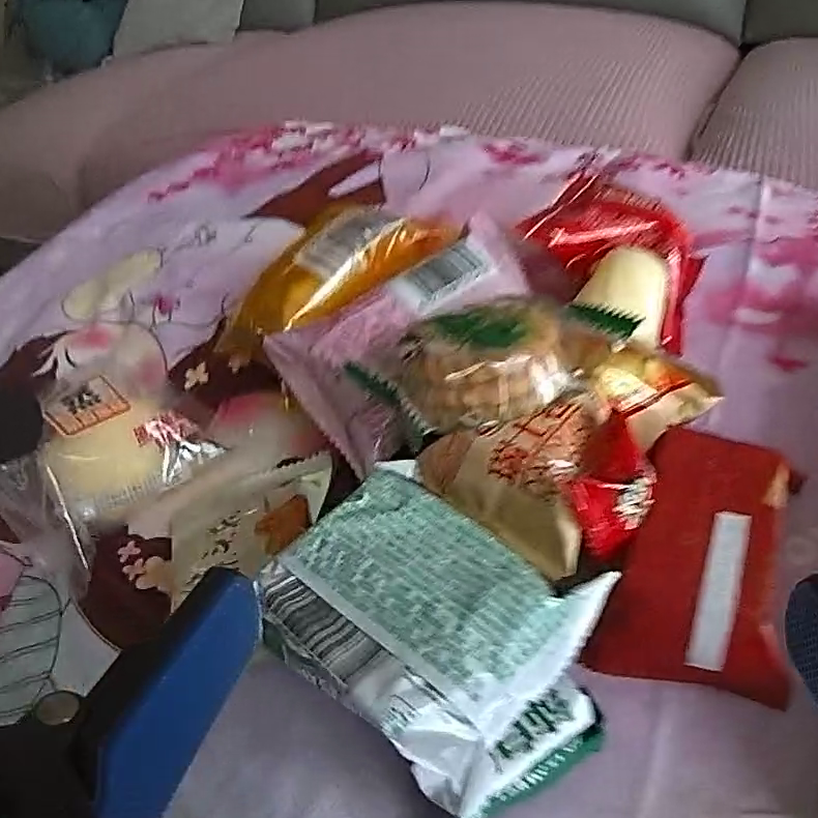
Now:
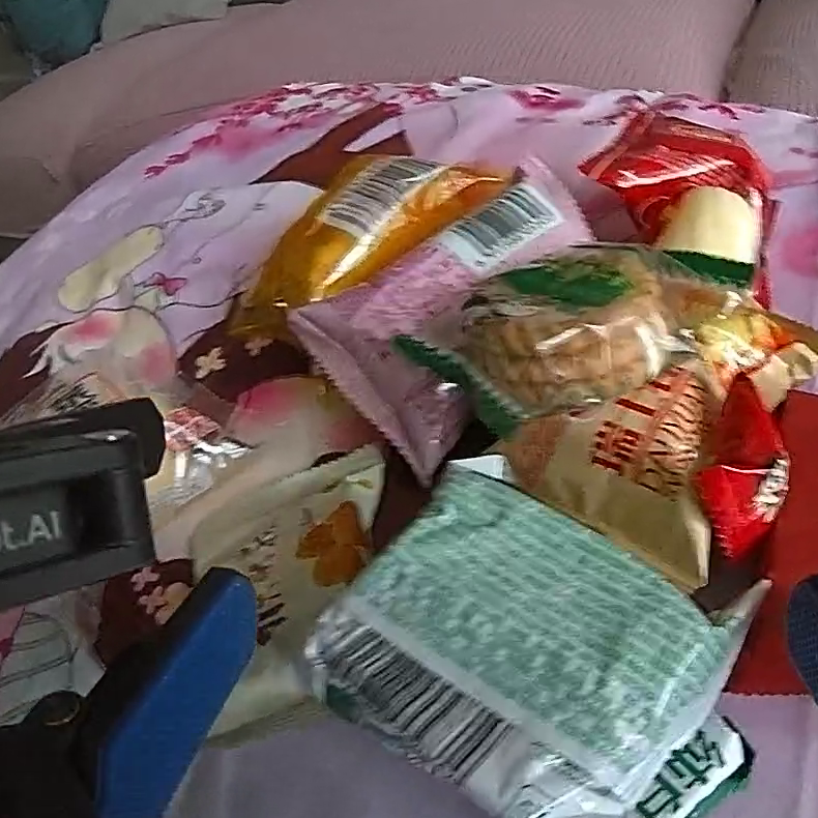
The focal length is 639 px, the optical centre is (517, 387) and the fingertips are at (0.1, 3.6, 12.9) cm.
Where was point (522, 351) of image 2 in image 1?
[437, 381]
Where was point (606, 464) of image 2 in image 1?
[500, 474]
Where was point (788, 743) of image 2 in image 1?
[644, 719]
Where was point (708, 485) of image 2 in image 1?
[577, 494]
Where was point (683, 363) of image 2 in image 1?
[573, 397]
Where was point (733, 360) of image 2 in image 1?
[624, 396]
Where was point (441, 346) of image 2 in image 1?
[381, 374]
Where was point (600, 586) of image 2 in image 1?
[469, 559]
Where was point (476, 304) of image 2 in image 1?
[408, 341]
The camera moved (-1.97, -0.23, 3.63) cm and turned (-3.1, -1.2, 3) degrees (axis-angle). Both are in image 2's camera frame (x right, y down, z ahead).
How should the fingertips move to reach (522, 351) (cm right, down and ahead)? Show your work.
Match in image 1: (437, 381)
Lens distortion: small
Corrected for the turn = (437, 381) rotated by (3.1, 1.2, -3) degrees = (449, 350)
Parallax in x = 449 - 522 = -73 px
Pixels from centre = 449 - 517 = -68 px
Depth = (focal length * move right - pixels from centre * move ahead) / parallax = (639 * (-1.97) - (-68) * 3.63) / (-73) = (-1258.83 - (-246.84)) / (-73) = -1011.99 / (-73) = 13.9 cm
Right of the camera = (x - centre x) * depth / focal length = (522 - 517) * 13.9 / 639 = 0.1 cm
Down from the camera = (y - centre y) * depth / focal length = (351 - 387) * 13.9 / 639 = -0.8 cm
From the fingertips = (right, down, depth) - fingertips = (0.1, -0.8, 13.9) - (0.1, 3.6, 12.9) = (0.0, -4.4, 1.0) cm
If I closed now, would that point be between the fingertips? no
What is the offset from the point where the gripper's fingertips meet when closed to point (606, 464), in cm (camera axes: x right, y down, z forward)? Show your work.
Match in image 1: (500, 474)
Lens distortion: small
Corrected for the turn = (500, 474) rotated by (3.1, 1.2, -3) degrees = (517, 439)
Parallax in x = 517 - 606 = -89 px
Pixels from centre = 517 - 517 = 0 px
Depth = (focal length * move right - pixels from centre * move ahead) / parallax = (639 * (-1.97) - 0 * 3.63) / (-89) = (-1258.83 - 0) / (-89) = -1258.83 / (-89) = 14.1 cm
Right of the camera = (x - centre x) * depth / focal length = (606 - 517) * 14.1 / 639 = 2.0 cm
Down from the camera = (y - centre y) * depth / focal length = (464 - 387) * 14.1 / 639 = 1.7 cm
From the fingertips = (right, down, depth) - fingertips = (2.0, 1.7, 14.1) - (0.1, 3.6, 12.9) = (1.9, -1.9, 1.2) cm
If I closed now, would that point be between the fingertips? no
